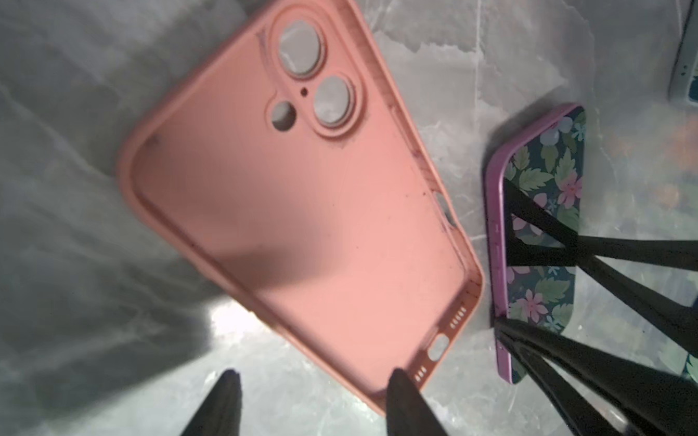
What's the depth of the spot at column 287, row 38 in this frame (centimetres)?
I'd estimate 9.4 cm.

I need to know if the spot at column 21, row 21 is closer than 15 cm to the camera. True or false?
True.

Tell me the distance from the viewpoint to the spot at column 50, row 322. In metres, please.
It's 0.078 m away.

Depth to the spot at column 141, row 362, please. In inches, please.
Depth: 3.7 in.

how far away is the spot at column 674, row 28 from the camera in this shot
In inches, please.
The camera is 10.1 in from the spot at column 674, row 28.

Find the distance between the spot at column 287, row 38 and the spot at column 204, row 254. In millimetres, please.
They're about 61 mm apart.

